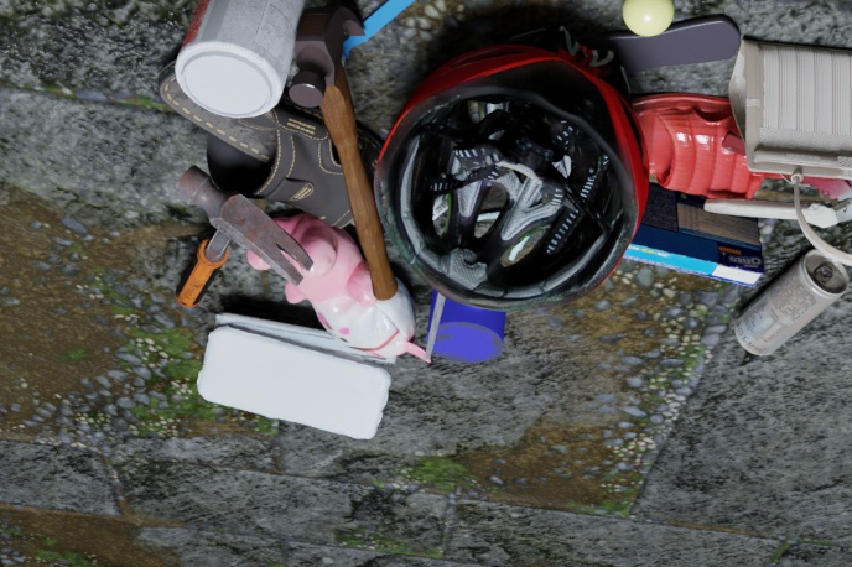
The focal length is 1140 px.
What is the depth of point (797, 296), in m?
1.136
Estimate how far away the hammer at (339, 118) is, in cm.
97.1
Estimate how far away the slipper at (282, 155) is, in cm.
102.9
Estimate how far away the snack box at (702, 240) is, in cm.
106.0
